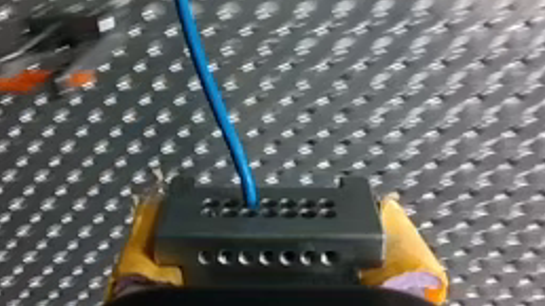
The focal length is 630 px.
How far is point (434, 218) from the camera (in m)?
0.375
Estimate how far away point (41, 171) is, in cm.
38.3
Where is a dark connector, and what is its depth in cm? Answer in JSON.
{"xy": [267, 220], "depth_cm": 11.8}
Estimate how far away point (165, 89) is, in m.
0.353
